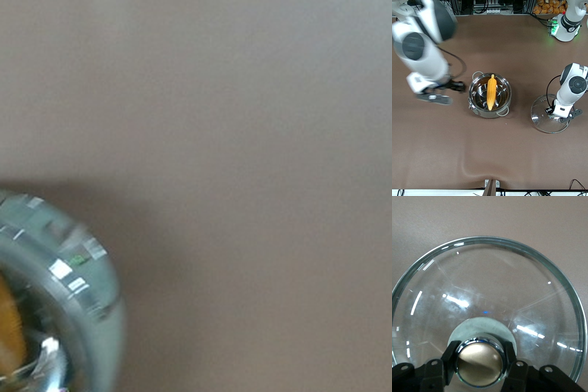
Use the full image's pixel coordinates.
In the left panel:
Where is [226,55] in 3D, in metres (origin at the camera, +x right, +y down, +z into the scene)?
(0.025, -0.119, 0.481)

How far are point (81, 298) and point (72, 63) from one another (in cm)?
20.4

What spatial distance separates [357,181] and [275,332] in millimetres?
157

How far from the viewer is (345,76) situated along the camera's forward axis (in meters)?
0.489

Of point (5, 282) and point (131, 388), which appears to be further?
point (131, 388)

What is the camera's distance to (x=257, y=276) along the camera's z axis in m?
0.519

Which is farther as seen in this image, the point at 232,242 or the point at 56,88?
the point at 232,242

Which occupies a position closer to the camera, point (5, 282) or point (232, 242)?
point (5, 282)

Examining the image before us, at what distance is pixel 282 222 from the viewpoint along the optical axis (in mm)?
511

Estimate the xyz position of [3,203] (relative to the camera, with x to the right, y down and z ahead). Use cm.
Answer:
(-14.7, 0.6, 42.6)

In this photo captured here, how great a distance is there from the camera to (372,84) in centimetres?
49.1

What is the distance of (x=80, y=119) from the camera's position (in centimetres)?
48.6

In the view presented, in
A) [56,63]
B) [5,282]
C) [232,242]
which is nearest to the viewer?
[5,282]

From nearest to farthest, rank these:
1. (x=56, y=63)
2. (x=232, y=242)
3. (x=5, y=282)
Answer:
(x=5, y=282) < (x=56, y=63) < (x=232, y=242)

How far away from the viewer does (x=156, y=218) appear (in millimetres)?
505

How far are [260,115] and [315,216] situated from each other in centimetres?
10.3

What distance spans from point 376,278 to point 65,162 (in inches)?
11.75

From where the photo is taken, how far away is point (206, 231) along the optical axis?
1.671 feet

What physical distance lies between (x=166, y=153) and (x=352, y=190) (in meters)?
0.167

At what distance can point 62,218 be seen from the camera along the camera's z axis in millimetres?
449

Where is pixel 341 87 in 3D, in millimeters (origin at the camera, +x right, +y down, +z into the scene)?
(123, -92, 491)

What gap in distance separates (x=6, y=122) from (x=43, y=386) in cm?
22.2

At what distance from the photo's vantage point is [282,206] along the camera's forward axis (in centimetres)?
50.8
